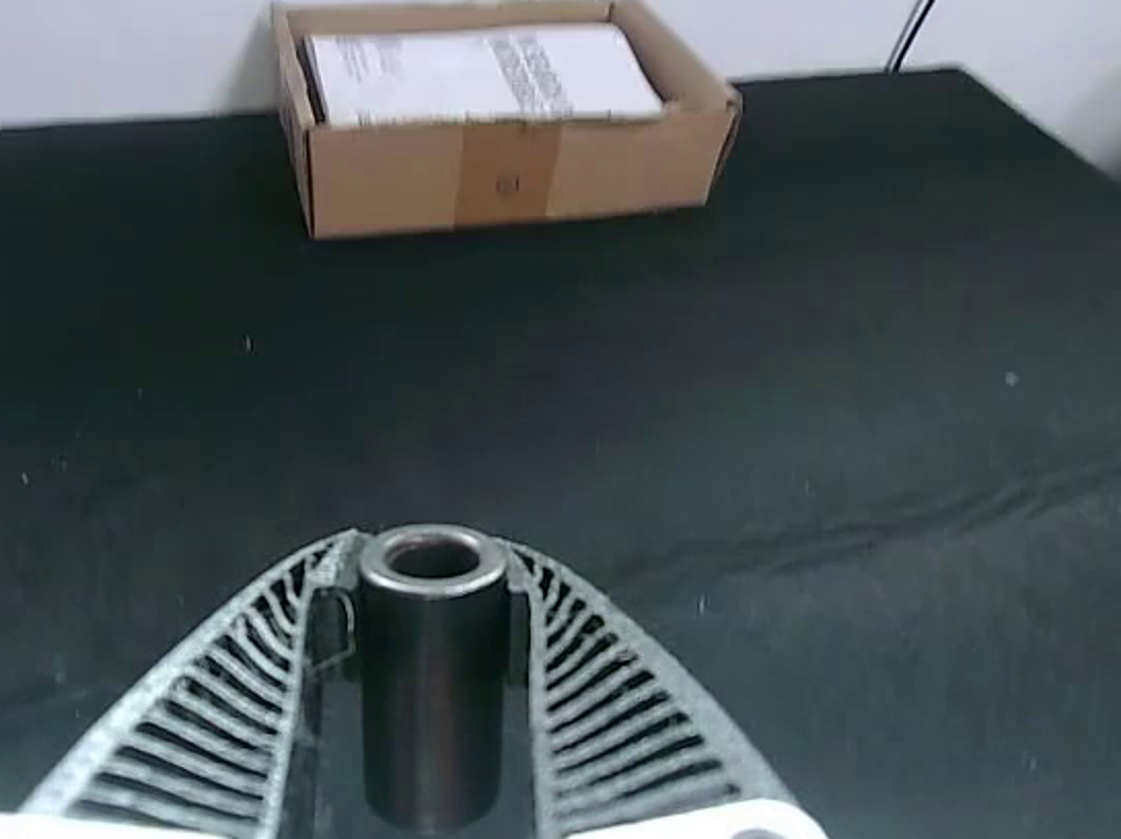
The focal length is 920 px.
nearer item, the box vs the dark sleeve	the dark sleeve
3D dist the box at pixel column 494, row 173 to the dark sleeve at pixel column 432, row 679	297mm
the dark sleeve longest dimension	41mm
